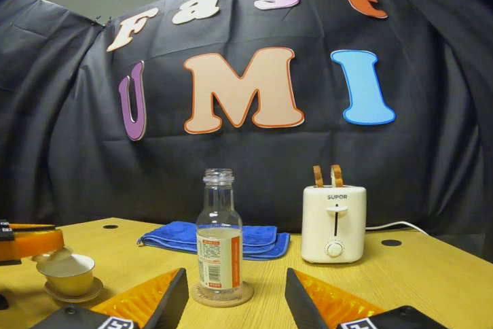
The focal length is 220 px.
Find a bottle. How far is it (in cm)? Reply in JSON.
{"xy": [219, 223], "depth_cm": 25.5}
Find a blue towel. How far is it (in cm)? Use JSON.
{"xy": [174, 236], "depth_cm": 52.0}
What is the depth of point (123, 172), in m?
0.772
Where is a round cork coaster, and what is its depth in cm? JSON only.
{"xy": [244, 293], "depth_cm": 27.2}
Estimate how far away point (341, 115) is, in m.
0.548
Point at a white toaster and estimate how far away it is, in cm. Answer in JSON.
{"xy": [334, 204], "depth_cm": 35.4}
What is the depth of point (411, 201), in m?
0.498
